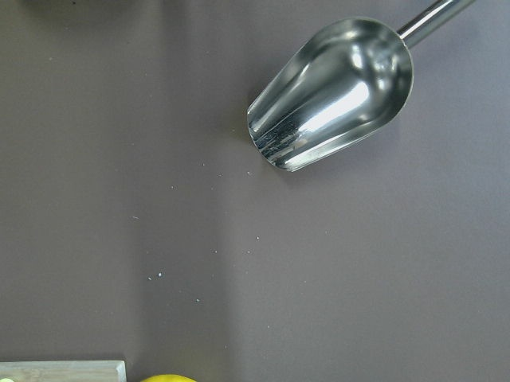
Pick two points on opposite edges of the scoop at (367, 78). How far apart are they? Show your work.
Actual span ≈ 9.5 cm
Endpoints: (320, 30), (399, 110)
Span in pixels = √((399 - 320)² + (110 - 30)²) = 112 px
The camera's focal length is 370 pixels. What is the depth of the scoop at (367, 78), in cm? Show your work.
Distance = focal length · actual span / span in pixels = 370 · 9.5 / 112 = 31.4 cm
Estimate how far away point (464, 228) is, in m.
0.343
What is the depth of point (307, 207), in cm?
35.0
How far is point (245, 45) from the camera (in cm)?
34.7
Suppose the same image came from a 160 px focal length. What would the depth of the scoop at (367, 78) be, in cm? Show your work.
Distance = focal length · actual span / span in pixels = 160 · 9.5 / 112 = 13.6 cm
